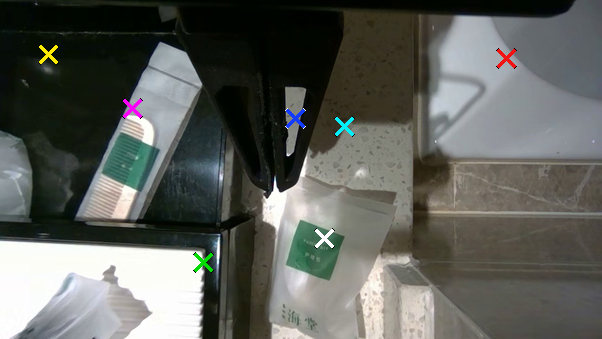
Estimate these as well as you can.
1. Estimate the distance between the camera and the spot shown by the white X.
About 0.176 m
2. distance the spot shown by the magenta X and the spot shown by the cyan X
About 0.136 m
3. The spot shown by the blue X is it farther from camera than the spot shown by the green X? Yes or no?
Yes
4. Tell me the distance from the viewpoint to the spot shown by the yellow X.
About 0.203 m
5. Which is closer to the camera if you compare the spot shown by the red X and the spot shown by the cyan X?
The spot shown by the cyan X
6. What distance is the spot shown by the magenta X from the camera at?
About 0.193 m
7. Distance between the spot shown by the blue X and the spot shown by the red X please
About 0.377 m
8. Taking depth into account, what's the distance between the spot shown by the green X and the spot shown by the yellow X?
About 0.185 m
